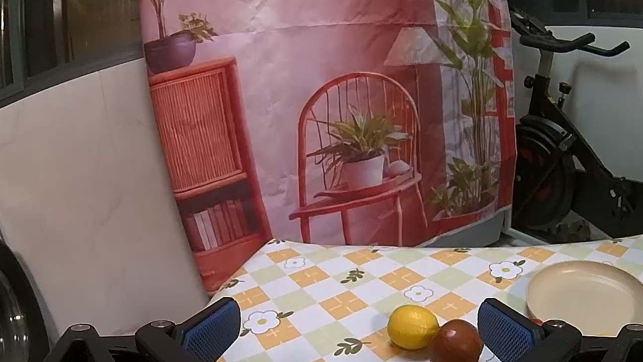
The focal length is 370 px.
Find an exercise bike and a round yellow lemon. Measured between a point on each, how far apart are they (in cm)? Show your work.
Exercise bike: pixel (550, 184), depth ≈ 141.0 cm
Round yellow lemon: pixel (413, 325), depth ≈ 42.1 cm
Gap in the image plane ≈ 78.8 cm
Depth gap = 141.0 − 42.1 = 98.9 cm
Distance = √(gap in the image plane² + depth gap²) = √(78.8² + 98.9²) = 126.5 cm
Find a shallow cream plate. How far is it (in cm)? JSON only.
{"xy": [594, 296], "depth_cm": 45.8}
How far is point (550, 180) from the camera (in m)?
1.403
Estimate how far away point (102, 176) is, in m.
0.958
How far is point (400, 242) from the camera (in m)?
1.238
